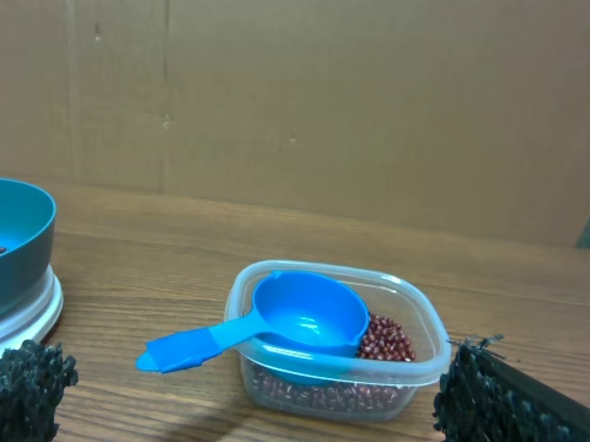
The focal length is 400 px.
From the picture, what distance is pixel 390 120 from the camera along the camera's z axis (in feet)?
1.883

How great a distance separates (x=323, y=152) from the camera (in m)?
0.593

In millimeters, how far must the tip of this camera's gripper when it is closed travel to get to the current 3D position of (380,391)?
210

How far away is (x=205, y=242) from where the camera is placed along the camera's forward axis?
501 mm

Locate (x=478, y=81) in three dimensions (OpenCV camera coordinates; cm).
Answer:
(24.4, -18.6, 55.2)

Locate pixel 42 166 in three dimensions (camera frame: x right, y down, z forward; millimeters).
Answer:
(-403, -87, 599)

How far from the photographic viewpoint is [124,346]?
1.069 ft

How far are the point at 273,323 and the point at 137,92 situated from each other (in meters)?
0.416

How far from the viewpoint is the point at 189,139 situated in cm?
58.4

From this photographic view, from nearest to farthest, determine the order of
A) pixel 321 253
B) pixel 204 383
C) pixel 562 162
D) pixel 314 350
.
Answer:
pixel 314 350 → pixel 204 383 → pixel 321 253 → pixel 562 162

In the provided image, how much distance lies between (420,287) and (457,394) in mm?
405

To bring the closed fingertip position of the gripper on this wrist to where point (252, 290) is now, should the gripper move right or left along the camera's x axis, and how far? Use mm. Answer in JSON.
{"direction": "left", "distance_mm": 25}

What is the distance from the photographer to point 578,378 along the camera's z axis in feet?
1.258

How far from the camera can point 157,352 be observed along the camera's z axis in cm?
22.4

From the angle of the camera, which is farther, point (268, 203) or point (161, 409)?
point (268, 203)

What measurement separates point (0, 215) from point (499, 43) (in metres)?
0.610

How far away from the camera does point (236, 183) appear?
614 millimetres

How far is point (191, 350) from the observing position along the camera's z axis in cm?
23.2

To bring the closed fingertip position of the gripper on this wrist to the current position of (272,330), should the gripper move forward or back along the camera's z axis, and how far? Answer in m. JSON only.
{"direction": "forward", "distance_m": 0.166}

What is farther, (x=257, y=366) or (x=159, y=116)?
(x=159, y=116)

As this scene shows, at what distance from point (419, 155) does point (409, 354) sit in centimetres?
35.5

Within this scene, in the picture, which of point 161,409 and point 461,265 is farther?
point 461,265

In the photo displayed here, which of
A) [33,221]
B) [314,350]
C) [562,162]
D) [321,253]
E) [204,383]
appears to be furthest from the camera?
[562,162]

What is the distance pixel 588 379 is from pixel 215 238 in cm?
40.8

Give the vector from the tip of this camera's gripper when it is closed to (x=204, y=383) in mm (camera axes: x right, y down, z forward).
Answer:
(-62, 93, 213)

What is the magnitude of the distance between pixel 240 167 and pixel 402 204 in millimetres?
255

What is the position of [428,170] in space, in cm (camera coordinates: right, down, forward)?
(19.4, -7.5, 60.5)
